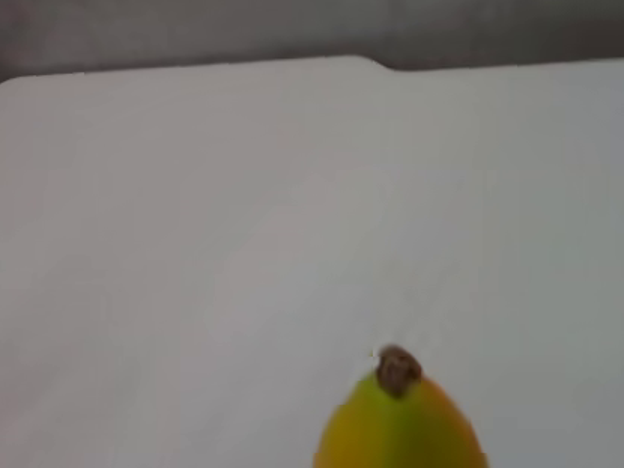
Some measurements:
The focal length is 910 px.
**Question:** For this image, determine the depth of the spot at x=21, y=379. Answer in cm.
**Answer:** 50.2 centimetres

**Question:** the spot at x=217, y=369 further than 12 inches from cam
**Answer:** Yep

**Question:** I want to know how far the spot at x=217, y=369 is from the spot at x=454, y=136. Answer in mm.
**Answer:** 194 millimetres

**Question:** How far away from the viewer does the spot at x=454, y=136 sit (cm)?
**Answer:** 52.4 centimetres

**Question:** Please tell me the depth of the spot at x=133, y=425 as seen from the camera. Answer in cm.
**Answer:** 43.7 centimetres

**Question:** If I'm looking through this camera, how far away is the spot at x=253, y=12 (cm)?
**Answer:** 69.9 centimetres

